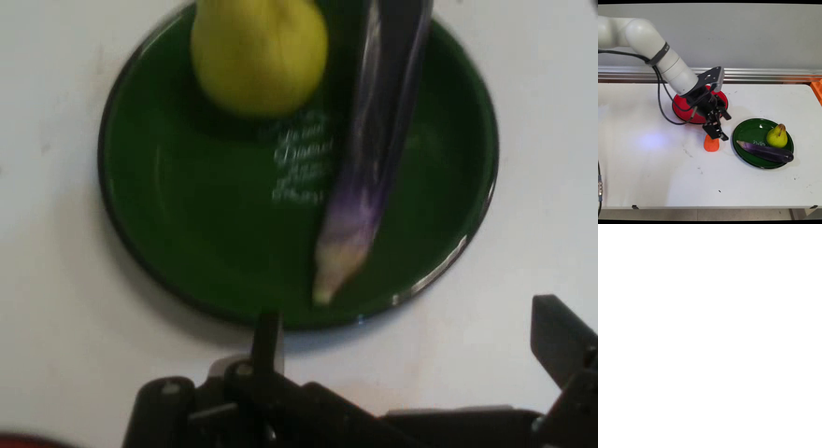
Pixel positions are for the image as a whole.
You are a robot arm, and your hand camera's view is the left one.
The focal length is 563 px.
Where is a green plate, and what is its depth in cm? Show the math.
Location: (187, 214)
Edges: (99, 172), (498, 160)
Apparent size = √((498 - 99)² + (172 - 160)²) = 399 px
Real size ≈ 21.9 cm
Distance from the camera = focal length × real size / apparent size = 563 × 21.9 / 399 = 30.9 cm
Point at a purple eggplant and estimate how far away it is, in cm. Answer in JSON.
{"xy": [374, 160], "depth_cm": 31.2}
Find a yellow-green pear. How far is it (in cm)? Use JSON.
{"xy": [258, 51], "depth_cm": 30.4}
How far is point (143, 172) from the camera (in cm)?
33.4
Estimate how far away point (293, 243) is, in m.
0.322
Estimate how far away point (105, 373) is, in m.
0.300
